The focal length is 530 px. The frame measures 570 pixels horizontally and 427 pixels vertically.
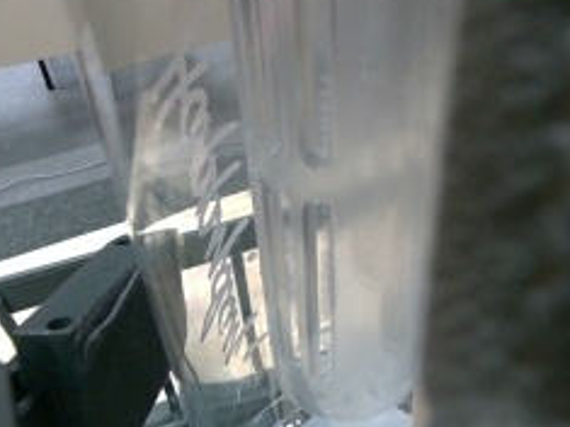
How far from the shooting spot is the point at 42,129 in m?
1.719

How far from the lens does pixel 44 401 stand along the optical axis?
0.071m

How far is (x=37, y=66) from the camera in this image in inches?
82.01

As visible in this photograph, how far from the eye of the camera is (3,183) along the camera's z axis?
150.5 cm

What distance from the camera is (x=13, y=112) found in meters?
1.812

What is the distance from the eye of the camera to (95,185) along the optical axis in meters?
1.469

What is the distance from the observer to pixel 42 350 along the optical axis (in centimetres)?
7.0
